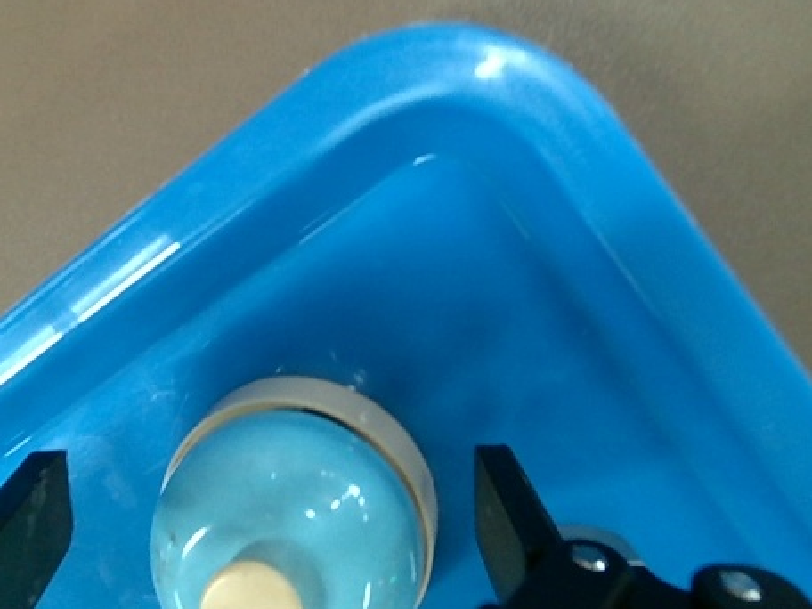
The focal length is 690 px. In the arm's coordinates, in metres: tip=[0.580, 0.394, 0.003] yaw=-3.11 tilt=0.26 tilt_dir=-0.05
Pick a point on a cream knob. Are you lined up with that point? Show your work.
Cream knob: at (251, 600)
Where the gripper would land: (271, 460)
Gap right in the image: about 0.008 m (as if seen from straight overhead; perspective puts the point's pixel left of the landing spot)
Gap up in the image: about -0.010 m
Image right, in the arm's axes = (cos(yaw), sin(yaw)) = (cos(-3.11), sin(-3.11)) = (-1.000, -0.032)
Image up, in the arm's axes = (-sin(yaw), cos(yaw)) = (0.032, -1.000)
Move = gap right * image right + gap up * image up = 0.008 * (-1.000, -0.032) + (-0.010) * (0.032, -1.000) = (-0.008, 0.010) m
Goal = tip + move = (0.580, 0.394) + (-0.008, 0.010) = (0.572, 0.404) m
Distance to move = sqrt((-0.008)^2 + 0.010^2) = 0.013 m
Lined up (within 0.02 m)? 0.013 < 0.02, so yes
